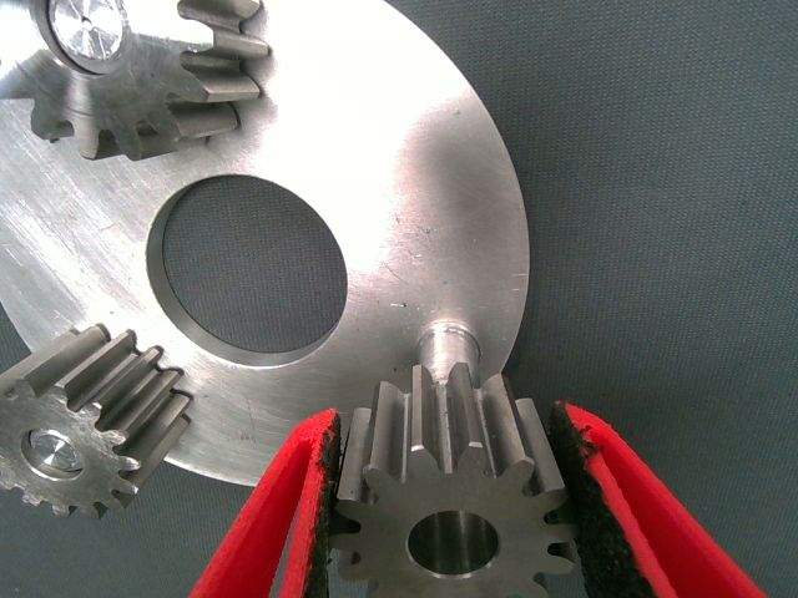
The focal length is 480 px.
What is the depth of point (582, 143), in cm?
10.6
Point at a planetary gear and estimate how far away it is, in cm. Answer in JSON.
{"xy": [92, 416], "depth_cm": 10.3}
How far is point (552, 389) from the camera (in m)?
0.13
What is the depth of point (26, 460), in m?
0.11
